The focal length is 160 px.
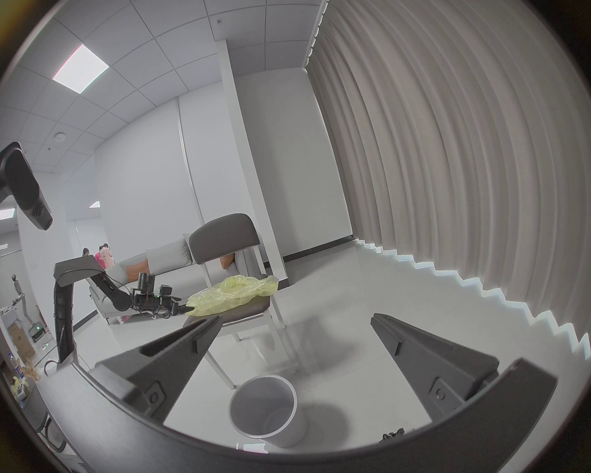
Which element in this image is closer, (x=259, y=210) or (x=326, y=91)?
(x=259, y=210)

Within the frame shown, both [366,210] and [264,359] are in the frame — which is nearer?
[264,359]

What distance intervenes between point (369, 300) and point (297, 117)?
2.399m

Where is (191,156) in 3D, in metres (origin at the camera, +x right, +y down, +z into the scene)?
(-1.447, -1.116, 1.881)

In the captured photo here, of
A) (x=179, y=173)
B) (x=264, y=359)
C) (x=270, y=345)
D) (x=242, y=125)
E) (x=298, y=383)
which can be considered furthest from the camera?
(x=179, y=173)

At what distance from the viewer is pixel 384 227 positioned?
1.566 m

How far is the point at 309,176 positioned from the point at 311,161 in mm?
228

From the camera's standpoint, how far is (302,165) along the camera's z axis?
211.8 centimetres

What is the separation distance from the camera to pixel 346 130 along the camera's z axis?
5.437 ft

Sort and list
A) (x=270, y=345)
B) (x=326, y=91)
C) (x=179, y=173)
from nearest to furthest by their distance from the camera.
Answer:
(x=270, y=345), (x=326, y=91), (x=179, y=173)

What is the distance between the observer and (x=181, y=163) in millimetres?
1883

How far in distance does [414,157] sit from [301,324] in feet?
4.781

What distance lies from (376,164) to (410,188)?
47.7cm

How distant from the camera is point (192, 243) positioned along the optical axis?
0.818 meters

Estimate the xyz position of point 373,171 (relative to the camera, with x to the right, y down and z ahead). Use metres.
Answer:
(0.776, -0.648, 1.456)

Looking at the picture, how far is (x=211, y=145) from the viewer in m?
1.899

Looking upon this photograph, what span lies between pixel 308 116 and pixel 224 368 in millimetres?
2871

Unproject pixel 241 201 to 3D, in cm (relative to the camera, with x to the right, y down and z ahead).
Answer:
(-72.6, -46.6, 208.0)

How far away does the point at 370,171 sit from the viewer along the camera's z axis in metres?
1.486

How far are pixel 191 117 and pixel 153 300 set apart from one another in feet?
8.490

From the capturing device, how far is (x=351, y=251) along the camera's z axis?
1.999 metres

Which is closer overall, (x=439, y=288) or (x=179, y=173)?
(x=439, y=288)

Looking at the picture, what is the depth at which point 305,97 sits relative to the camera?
196.8cm
